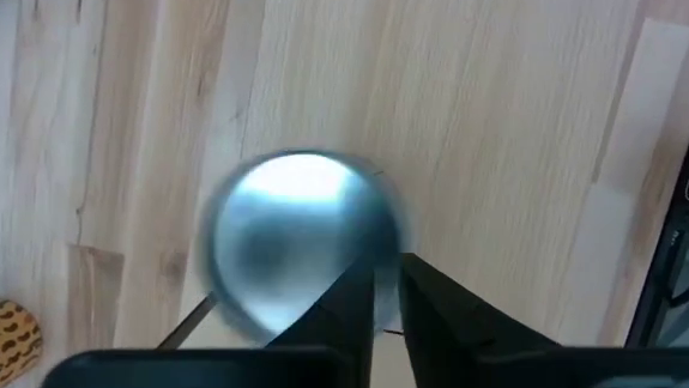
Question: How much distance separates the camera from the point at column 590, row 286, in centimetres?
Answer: 27.1 cm

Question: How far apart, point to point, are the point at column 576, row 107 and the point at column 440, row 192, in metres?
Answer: 0.088 m

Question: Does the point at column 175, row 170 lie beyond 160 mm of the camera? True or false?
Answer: true

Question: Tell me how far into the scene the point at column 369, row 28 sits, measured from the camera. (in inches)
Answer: 8.2 in

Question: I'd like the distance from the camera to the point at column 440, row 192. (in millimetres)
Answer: 218 mm

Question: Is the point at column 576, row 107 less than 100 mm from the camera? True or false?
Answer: false

